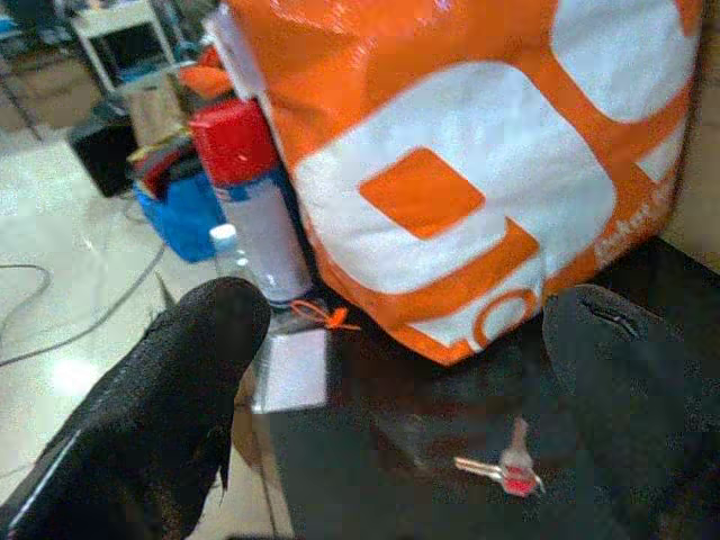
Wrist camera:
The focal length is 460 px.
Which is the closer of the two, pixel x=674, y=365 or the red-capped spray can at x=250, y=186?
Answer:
pixel x=674, y=365
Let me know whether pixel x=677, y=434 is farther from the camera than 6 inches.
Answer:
nope
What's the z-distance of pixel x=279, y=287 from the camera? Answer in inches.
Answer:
18.2
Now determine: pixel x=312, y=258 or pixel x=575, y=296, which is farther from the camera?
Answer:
pixel x=312, y=258
